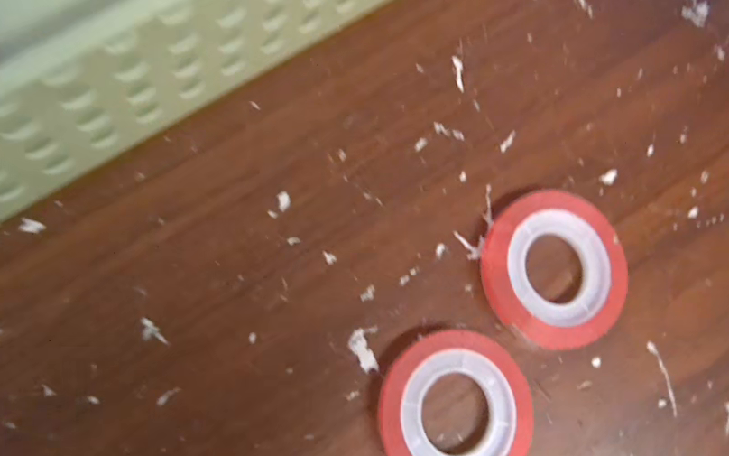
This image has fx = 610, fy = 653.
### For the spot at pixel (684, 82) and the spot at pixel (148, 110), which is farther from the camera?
spot at pixel (684, 82)

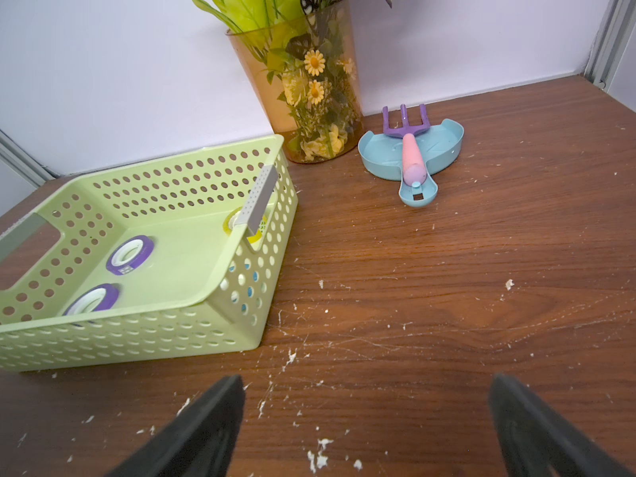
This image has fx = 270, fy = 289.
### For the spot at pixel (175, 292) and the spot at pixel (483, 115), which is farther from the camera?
spot at pixel (483, 115)

